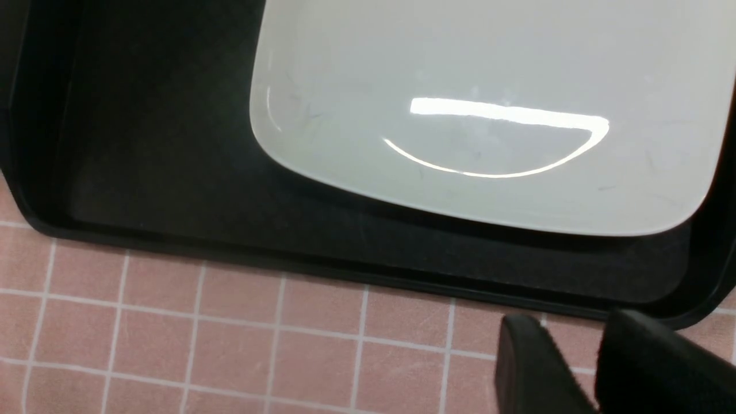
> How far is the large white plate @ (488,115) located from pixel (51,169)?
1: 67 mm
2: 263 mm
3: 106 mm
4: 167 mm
2
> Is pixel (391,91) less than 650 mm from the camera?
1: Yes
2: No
1
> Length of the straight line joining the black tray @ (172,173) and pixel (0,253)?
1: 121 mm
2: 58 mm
1
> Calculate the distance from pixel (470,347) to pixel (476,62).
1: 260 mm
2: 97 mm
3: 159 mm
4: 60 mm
3
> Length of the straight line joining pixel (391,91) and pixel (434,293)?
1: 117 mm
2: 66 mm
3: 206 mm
1
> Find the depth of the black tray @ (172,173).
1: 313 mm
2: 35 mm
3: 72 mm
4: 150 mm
1
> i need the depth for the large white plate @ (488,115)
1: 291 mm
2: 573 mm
1
